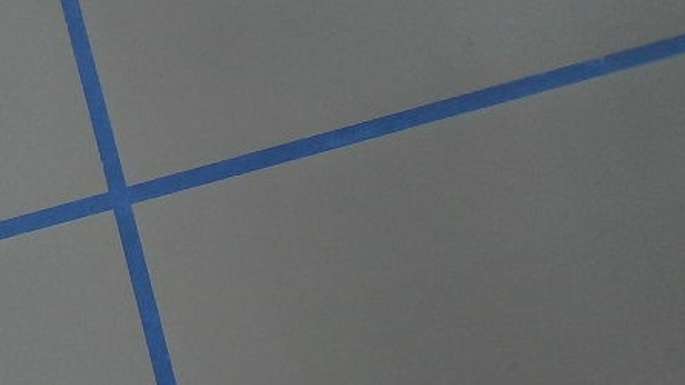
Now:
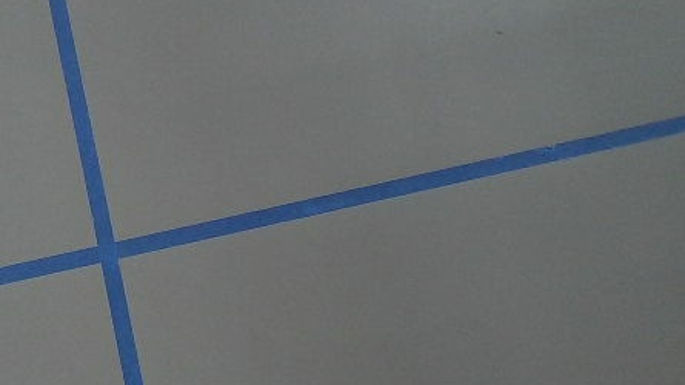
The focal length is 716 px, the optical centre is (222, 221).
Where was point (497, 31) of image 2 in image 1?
out of view
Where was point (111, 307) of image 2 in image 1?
[126, 255]
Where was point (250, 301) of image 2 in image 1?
[272, 242]
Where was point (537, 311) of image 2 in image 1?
[589, 240]
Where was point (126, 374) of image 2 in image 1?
[146, 325]
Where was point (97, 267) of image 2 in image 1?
[109, 214]
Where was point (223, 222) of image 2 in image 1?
[241, 160]
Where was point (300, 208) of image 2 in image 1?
[323, 141]
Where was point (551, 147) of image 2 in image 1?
[600, 59]
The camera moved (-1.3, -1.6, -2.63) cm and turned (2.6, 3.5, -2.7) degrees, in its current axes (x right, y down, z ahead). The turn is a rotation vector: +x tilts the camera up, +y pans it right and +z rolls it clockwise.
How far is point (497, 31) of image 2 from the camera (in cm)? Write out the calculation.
Match in image 1: out of view, so can't triangulate
Estimated depth ≈ 43.4 cm
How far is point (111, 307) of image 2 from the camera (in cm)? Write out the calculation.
Match in image 1: (126, 255)
Lens distortion: small
With the camera's turn undone = (126, 255) rotated by (-2.6, -3.5, 2.7) degrees = (78, 283)
Disparity in x = 78 - 111 = -33 px
Pixels from centre = 78 - 222 = -144 px
Depth = (focal length × move right - pixels from centre × move ahead) / disparity = (716 × (-1.3) - (-144) × (-2.63)) / (-33) = (-930.8 - 378.72) / (-33) = -1309.52 / (-33) = 39.7 cm
